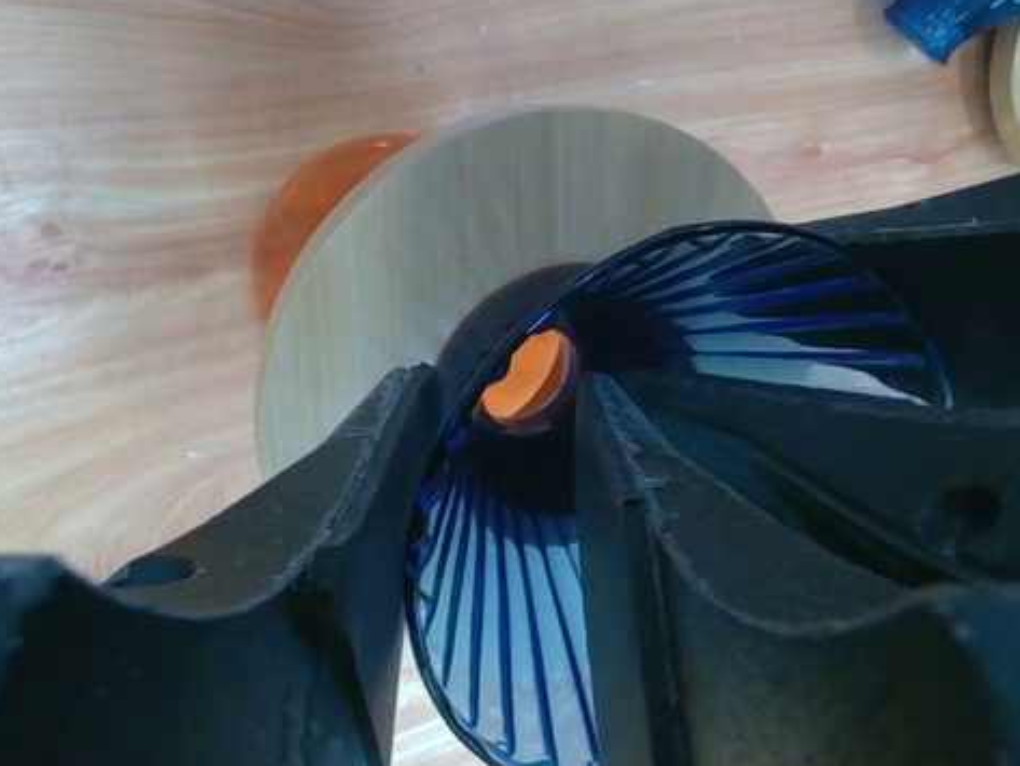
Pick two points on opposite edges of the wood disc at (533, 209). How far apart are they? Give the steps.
True size ≈ 8.9 cm
Opposite edges: (264, 349), (684, 132)
Apparent size = √((684 - 264)² + (349 - 132)²) = 473 px
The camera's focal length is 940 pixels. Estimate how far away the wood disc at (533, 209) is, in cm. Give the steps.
Depth = focal length × true size / apparent size = 940 × 8.9 / 473 = 17.7 cm
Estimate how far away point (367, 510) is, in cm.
8.9
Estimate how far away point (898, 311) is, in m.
0.147
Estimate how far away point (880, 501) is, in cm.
10.3
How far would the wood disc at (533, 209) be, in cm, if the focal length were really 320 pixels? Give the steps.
Depth = focal length × true size / apparent size = 320 × 8.9 / 473 = 6.0 cm
